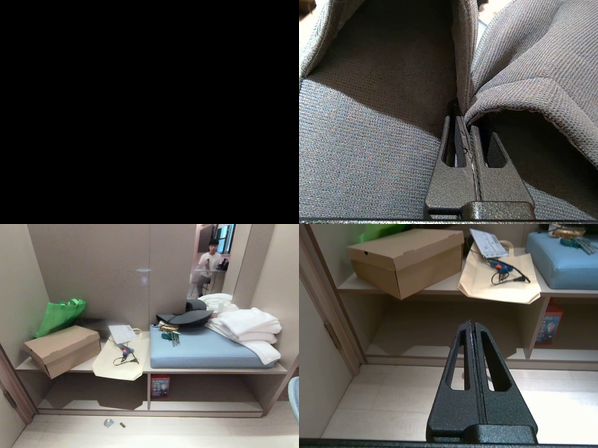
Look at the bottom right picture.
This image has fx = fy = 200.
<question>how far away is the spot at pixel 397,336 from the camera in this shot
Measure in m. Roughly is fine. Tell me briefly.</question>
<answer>Depth: 1.06 metres.</answer>
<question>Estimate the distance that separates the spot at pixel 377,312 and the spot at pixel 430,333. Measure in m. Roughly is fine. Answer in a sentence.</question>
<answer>They're about 0.31 metres apart.</answer>
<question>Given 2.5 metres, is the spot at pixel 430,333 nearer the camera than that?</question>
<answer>yes</answer>
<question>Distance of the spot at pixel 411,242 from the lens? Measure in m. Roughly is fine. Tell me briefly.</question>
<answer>0.71 metres.</answer>
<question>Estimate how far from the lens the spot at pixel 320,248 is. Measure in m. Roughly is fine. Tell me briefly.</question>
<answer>Looks like 0.68 metres.</answer>
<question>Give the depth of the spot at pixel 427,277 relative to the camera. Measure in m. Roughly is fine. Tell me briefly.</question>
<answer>About 0.73 metres.</answer>
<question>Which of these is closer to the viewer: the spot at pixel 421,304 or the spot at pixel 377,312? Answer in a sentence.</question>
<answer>The spot at pixel 377,312 is in front.</answer>
